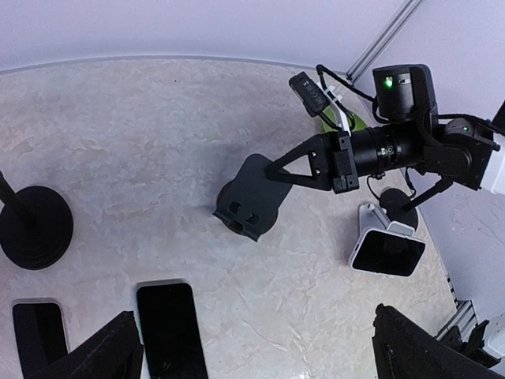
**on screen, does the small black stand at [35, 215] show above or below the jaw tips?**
In the image, the small black stand at [35, 215] is above the jaw tips.

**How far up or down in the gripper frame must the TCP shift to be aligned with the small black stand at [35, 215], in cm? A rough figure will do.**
It's 6 cm down in the gripper's frame.

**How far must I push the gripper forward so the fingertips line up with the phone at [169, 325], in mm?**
134 mm.

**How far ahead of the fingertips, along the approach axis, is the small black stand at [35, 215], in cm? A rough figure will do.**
18 cm forward.

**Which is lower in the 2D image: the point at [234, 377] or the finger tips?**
The point at [234, 377] is lower in the 2D image.

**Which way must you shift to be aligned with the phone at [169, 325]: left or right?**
Going by the photo, left.

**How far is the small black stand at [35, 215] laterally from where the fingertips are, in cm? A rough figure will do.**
That's 28 cm left.

